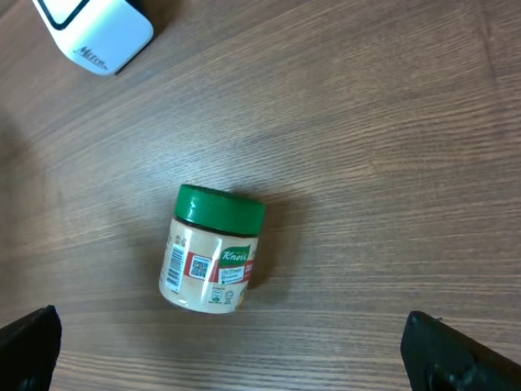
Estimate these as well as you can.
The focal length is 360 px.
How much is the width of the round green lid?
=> 25 mm
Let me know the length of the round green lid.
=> 62 mm
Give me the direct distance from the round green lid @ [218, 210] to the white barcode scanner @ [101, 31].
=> 231 mm
